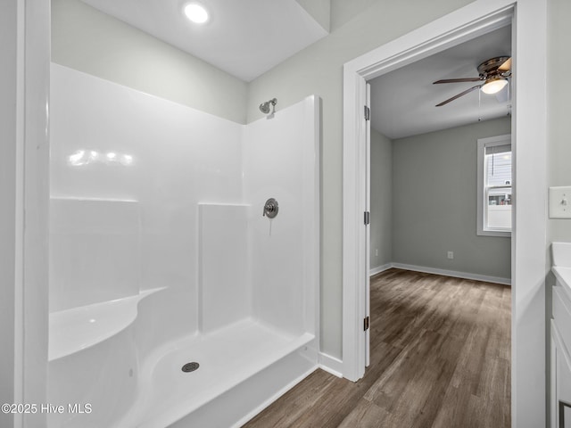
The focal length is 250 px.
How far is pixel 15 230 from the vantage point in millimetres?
404

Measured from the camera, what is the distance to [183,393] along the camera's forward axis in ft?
4.31

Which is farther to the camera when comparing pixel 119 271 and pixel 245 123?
pixel 245 123

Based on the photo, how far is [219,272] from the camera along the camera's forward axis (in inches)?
77.7

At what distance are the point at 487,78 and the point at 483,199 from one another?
2.12 metres

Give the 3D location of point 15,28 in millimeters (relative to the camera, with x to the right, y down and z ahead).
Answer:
(-436, -301, 398)

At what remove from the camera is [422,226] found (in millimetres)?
4535

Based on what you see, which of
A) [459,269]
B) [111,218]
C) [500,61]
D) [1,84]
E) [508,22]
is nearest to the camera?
[1,84]

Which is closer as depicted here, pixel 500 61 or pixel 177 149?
pixel 177 149

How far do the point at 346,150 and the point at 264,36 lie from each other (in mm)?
1004

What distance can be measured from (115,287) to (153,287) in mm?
230

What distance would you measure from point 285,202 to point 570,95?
1479 millimetres

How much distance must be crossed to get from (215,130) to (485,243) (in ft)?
14.2

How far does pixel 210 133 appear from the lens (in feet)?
6.48

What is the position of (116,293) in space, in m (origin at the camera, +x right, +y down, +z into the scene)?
(-1.02, 0.48, 1.49)

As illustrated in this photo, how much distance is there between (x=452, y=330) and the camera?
7.35 ft

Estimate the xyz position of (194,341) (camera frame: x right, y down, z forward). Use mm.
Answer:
(-663, 930, 1804)

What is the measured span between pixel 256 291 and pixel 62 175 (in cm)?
151

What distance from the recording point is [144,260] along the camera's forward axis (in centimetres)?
163

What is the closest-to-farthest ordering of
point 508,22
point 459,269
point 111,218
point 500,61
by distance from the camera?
point 508,22 < point 111,218 < point 500,61 < point 459,269

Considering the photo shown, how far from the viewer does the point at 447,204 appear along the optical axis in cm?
429

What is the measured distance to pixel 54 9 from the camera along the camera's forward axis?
1.35m

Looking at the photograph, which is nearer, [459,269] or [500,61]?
[500,61]
